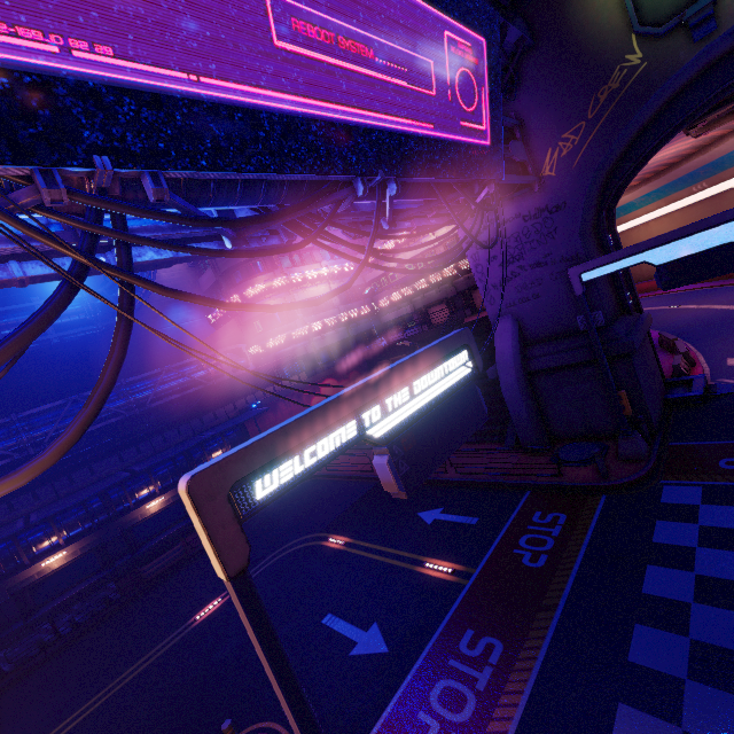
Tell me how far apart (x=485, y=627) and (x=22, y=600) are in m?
23.3

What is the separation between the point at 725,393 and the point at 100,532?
105 ft

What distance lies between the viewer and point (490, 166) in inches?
432

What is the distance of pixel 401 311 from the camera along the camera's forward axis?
37500 mm

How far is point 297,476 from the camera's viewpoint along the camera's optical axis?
399 centimetres

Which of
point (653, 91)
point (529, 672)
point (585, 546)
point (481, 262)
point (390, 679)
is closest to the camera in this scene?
point (529, 672)

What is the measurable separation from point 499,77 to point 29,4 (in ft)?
37.3

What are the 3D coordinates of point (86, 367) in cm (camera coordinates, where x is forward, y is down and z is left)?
(3334, 5, 2548)

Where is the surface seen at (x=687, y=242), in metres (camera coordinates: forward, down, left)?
(10.65, -3.61, -9.30)

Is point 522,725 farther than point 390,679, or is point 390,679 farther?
point 390,679

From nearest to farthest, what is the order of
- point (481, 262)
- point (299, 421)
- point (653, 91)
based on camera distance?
point (299, 421), point (653, 91), point (481, 262)

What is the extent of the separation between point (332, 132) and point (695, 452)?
49.8ft

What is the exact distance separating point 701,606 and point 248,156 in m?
12.3

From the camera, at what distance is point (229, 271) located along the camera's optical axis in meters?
32.6

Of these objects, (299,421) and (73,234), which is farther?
(73,234)

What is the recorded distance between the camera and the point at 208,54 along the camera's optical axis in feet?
16.0

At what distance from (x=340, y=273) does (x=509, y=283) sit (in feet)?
76.3

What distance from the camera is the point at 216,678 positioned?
1120 cm

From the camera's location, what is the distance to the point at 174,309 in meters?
34.8

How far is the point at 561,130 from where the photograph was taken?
13398 millimetres

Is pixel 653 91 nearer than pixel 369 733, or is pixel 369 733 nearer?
pixel 369 733

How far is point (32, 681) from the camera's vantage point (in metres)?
14.9

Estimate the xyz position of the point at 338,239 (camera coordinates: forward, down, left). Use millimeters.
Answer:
(8266, -2880, 633)
